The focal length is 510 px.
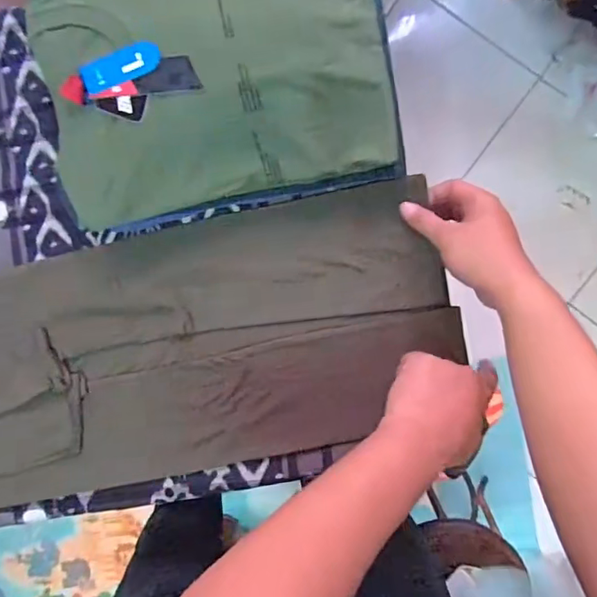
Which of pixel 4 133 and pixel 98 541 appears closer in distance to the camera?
pixel 4 133

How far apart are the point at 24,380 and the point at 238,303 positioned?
0.274 meters

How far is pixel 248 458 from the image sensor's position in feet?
1.959

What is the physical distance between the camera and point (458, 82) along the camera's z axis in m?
1.407

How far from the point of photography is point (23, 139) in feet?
1.963

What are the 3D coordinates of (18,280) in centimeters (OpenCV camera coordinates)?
(-33.3, -2.1, 60.1)

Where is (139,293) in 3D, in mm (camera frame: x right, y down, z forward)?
(-185, -6, 591)

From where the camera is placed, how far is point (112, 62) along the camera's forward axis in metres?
0.501

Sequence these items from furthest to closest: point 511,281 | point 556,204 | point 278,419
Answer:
point 556,204
point 278,419
point 511,281

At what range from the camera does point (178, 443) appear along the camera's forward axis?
1.984 ft

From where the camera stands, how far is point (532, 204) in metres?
1.410

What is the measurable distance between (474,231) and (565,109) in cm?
101.4

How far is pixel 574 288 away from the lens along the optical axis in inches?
53.40

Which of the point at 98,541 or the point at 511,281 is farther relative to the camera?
the point at 98,541

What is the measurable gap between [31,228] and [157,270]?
0.542 feet

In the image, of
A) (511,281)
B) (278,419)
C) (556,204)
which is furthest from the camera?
(556,204)

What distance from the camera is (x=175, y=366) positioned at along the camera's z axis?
596 mm

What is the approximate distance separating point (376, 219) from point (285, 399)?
0.226m

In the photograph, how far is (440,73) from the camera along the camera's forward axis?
1429 mm

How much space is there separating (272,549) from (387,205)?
35.2 cm

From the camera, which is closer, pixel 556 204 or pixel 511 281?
pixel 511 281

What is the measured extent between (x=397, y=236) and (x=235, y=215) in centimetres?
18.1

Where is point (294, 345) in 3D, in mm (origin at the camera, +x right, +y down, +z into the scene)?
(-5, 53, 587)
